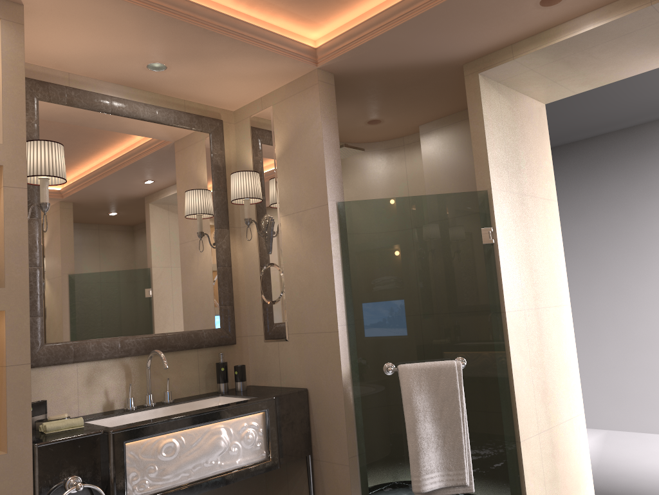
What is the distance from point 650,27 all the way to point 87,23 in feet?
8.21

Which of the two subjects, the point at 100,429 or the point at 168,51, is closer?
the point at 100,429

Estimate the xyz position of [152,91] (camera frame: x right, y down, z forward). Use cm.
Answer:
(-96, -85, 309)

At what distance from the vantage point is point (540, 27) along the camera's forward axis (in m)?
2.72

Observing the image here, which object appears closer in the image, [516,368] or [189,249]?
[516,368]

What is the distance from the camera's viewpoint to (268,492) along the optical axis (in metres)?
3.16

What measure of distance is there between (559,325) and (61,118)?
287 centimetres

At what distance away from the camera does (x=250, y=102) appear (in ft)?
11.0

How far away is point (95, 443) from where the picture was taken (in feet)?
7.10

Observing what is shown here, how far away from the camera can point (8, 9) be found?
2.15m

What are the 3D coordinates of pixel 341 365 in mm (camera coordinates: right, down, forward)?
(58, 576, 2798)

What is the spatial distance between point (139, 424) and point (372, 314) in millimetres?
4103

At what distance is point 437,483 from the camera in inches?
106

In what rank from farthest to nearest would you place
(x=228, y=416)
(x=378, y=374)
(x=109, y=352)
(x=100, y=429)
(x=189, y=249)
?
(x=378, y=374)
(x=189, y=249)
(x=109, y=352)
(x=228, y=416)
(x=100, y=429)

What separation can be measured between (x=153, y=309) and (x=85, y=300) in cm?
35

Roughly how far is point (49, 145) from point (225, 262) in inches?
46.1

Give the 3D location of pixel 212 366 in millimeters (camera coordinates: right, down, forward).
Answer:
(-643, 653, 3140)

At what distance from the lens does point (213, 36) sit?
2.56m

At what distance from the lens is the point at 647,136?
494cm

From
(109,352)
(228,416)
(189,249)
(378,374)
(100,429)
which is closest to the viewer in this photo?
(100,429)

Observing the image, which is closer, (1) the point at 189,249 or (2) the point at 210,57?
(2) the point at 210,57

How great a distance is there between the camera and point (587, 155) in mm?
5297

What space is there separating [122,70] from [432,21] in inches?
59.5
